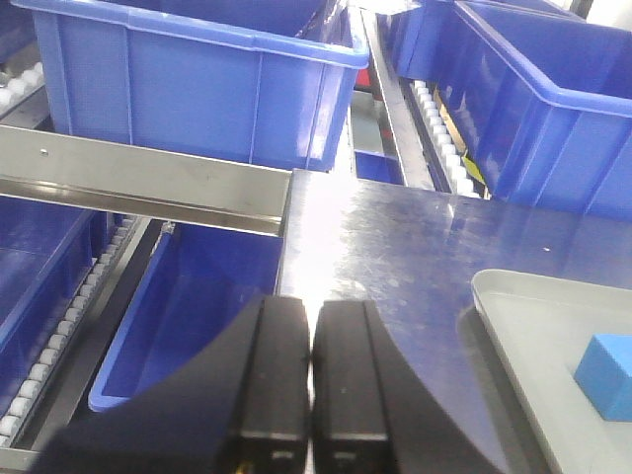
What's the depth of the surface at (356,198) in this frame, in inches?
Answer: 20.5in
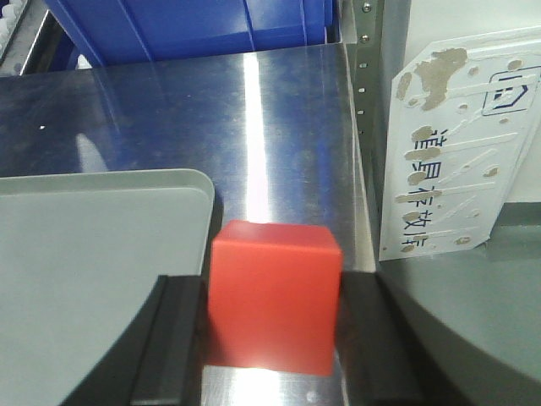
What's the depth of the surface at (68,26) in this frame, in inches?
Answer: 20.1in
